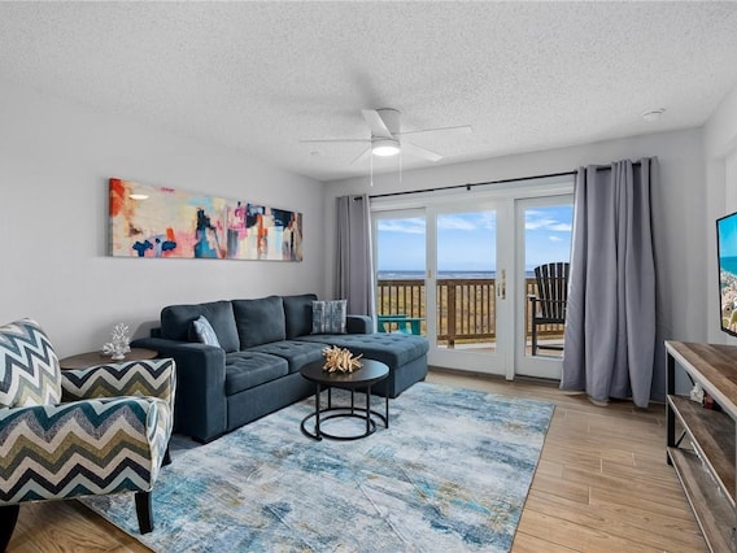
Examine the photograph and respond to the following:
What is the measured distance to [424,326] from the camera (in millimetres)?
5008

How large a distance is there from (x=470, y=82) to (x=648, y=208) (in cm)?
217

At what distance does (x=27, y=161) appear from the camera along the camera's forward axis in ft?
8.39

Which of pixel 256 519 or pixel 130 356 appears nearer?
pixel 256 519

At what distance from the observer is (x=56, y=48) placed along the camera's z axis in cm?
213

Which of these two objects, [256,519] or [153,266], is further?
[153,266]

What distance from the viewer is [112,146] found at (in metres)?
3.04

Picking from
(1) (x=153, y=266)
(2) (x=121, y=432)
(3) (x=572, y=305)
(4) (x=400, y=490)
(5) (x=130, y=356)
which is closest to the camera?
(2) (x=121, y=432)

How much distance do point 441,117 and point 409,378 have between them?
7.82 ft

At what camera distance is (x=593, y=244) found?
3839mm

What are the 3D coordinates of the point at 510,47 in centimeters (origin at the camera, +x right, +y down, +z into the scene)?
(77, -125, 223)

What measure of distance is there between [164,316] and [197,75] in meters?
1.81

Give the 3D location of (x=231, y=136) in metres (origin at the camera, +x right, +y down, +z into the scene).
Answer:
(-1.27, -1.29, 3.64)

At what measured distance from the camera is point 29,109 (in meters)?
2.57

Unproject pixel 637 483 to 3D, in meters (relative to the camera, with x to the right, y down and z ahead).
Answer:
(1.51, 1.16, 2.32)

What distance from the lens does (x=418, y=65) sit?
239 cm

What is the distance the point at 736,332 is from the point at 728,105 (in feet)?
5.46

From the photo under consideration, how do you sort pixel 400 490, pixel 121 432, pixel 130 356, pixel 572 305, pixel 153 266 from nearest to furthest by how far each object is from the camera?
1. pixel 121 432
2. pixel 400 490
3. pixel 130 356
4. pixel 153 266
5. pixel 572 305

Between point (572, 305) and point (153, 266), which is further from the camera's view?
point (572, 305)

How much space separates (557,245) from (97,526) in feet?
14.2

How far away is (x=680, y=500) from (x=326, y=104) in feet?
10.4

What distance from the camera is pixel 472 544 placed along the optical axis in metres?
1.76

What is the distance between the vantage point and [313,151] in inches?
161
